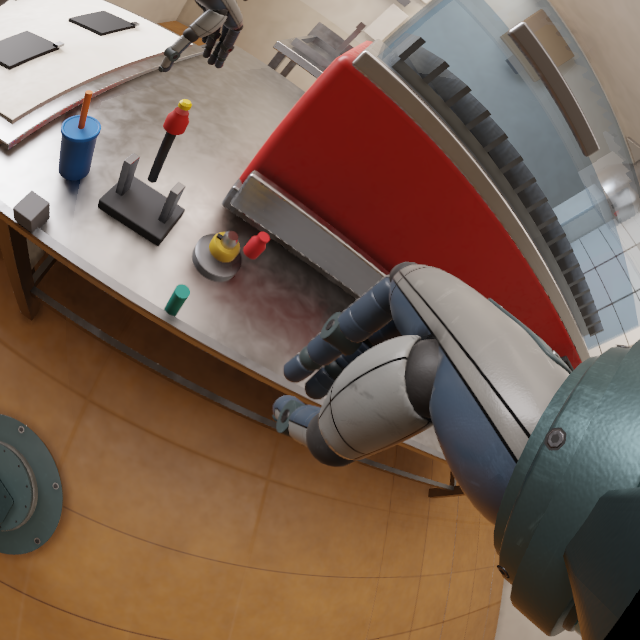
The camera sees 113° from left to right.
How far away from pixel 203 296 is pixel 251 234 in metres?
0.25

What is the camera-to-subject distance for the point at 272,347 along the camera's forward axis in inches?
29.30

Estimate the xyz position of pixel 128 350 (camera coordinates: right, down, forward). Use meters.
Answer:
(-0.711, 0.113, 1.053)

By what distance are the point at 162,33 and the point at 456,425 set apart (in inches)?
66.80

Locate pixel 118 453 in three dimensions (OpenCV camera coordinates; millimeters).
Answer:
(-809, 536, 1047)

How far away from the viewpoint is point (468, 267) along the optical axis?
2.794 feet

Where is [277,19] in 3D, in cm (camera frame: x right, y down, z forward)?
(-49.6, -351.0, 259.8)

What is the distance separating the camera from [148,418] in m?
1.19

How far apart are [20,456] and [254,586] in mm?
1132

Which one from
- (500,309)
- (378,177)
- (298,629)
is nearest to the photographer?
(500,309)

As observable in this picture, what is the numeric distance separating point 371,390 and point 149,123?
1.05 meters

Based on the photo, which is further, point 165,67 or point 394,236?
point 394,236

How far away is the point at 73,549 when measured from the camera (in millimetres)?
747

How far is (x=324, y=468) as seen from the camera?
5.374 ft

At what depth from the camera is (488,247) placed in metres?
0.78

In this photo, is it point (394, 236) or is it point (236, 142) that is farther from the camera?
point (236, 142)

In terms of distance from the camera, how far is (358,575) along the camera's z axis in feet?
4.74

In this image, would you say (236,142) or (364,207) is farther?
(236,142)

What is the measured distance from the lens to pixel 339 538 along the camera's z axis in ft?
4.90

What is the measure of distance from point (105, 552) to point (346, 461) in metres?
1.39

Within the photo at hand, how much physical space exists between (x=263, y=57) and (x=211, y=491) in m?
4.37

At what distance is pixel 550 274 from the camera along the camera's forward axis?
2.601ft

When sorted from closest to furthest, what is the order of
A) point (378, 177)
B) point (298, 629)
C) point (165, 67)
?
point (165, 67) → point (378, 177) → point (298, 629)
